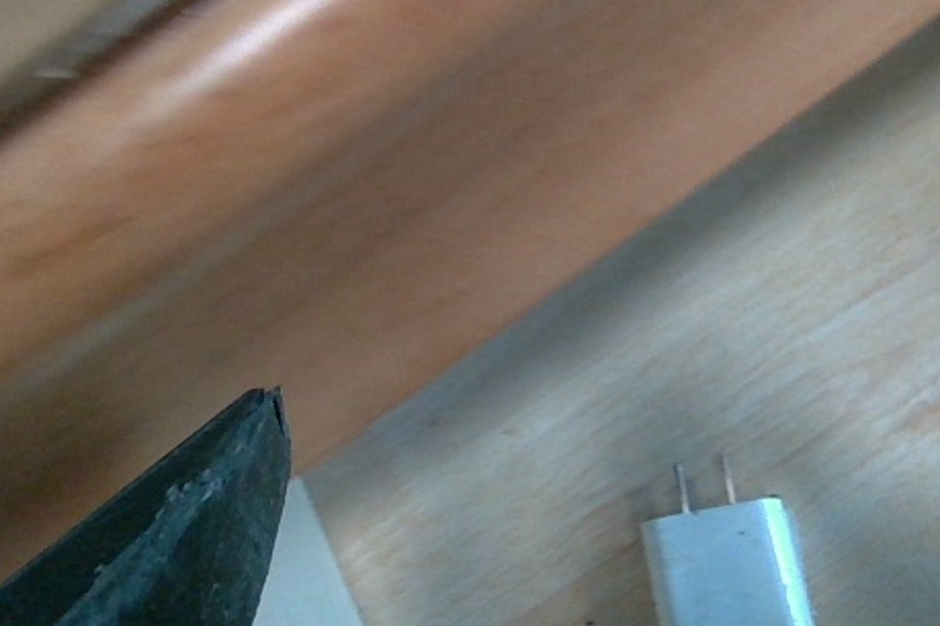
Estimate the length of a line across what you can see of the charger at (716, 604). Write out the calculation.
Physical span ≈ 3.8 cm
Endpoints: (657, 616), (804, 588)
Span in the image = √((804 - 657)² + (616 - 588)²) = 150 px
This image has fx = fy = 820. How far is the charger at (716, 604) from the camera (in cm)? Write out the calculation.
Distance = focal length · physical span / span in the image = 820 · 3.8 / 150 = 20.8 cm
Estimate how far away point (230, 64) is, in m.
0.071
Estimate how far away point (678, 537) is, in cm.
21.5
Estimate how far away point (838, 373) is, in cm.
24.5
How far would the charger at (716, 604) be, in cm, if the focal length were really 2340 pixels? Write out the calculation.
Distance = focal length · physical span / span in the image = 2340 · 3.8 / 150 = 59.3 cm
